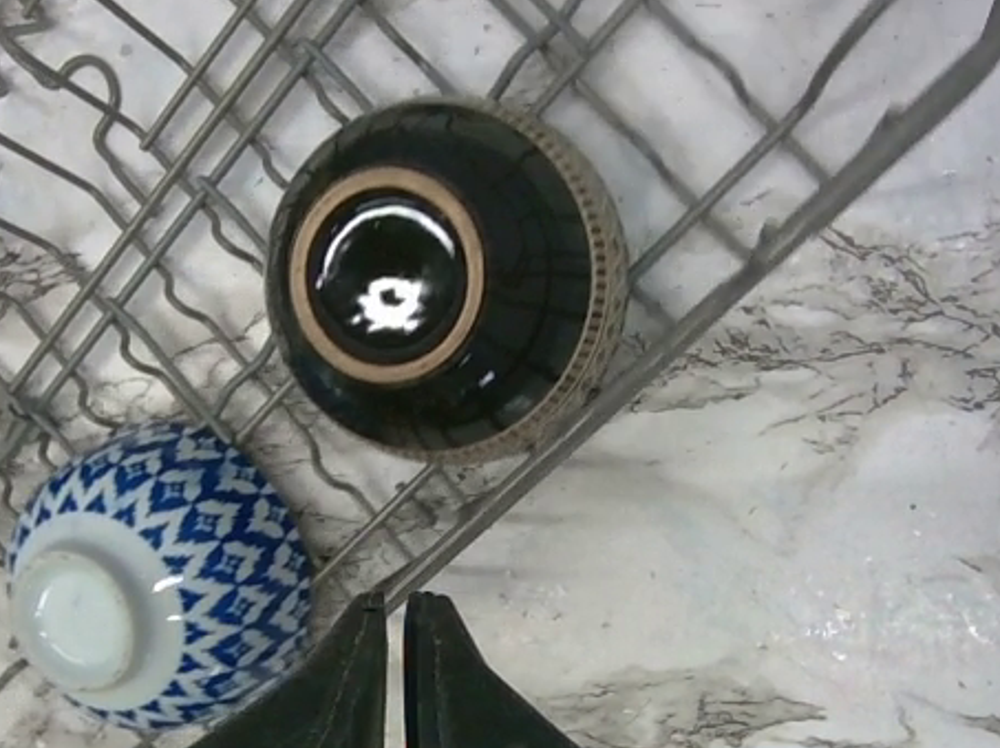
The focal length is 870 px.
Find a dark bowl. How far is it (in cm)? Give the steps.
Location: (447, 279)
Edge pixels: (427, 460), (467, 102)
Span in pixels = √((467 - 427)² + (460 - 102)²) = 360 px
True span ≈ 9.6 cm
Distance from the camera = focal length × true span / span in pixels = 870 × 9.6 / 360 = 23.2 cm
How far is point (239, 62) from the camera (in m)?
0.300
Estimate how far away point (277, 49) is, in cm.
29.4
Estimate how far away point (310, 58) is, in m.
0.289
